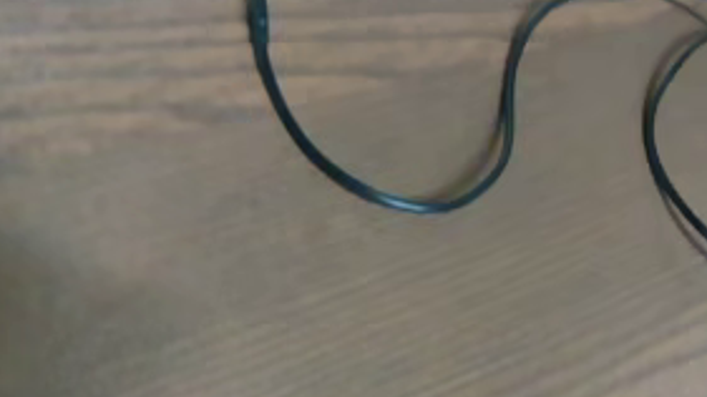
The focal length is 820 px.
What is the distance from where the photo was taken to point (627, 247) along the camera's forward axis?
39.1 cm

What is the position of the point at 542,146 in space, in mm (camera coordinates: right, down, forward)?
(91, -24, 399)

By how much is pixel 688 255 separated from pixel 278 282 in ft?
0.721

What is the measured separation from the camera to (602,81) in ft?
1.443

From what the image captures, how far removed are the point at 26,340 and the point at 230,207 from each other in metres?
0.089

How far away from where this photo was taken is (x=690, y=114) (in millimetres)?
459

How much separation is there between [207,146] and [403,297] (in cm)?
9.7

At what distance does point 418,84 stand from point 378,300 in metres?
0.113

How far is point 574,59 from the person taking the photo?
0.439 m

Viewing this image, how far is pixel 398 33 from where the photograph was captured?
0.394 m

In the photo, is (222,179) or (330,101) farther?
(330,101)

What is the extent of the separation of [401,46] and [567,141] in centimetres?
9.5

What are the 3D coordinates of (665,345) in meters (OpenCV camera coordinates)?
(0.146, 0.068, 0.372)

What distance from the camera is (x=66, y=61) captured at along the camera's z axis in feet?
1.037

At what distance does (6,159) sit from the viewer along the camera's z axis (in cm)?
28.8

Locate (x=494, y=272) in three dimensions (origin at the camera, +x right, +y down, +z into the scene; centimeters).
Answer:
(6.1, 3.2, 35.2)

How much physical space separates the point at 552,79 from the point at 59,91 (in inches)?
9.44

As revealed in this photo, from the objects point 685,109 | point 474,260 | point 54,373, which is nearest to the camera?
point 54,373

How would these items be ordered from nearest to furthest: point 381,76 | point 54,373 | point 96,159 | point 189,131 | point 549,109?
point 54,373 → point 96,159 → point 189,131 → point 381,76 → point 549,109

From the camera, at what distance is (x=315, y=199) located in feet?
1.088

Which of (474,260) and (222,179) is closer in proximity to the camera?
(222,179)

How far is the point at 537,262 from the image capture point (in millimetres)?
364
